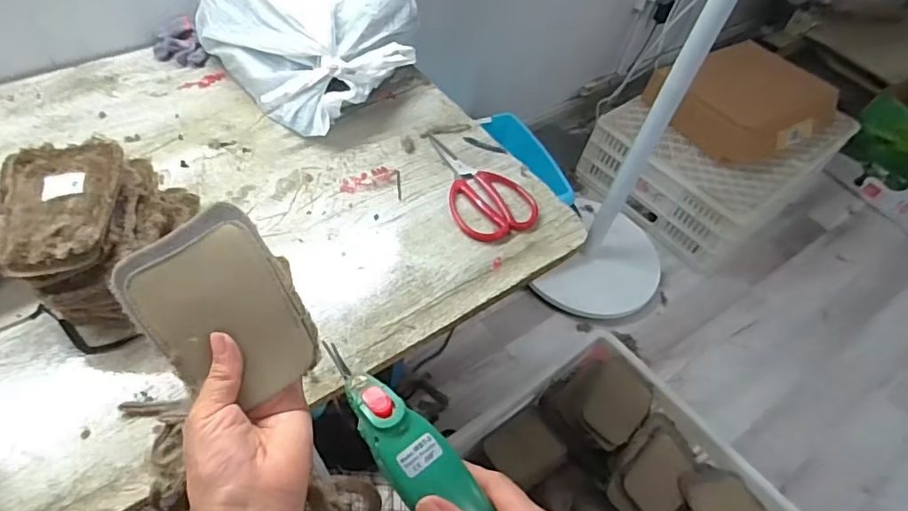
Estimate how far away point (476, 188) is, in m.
0.659
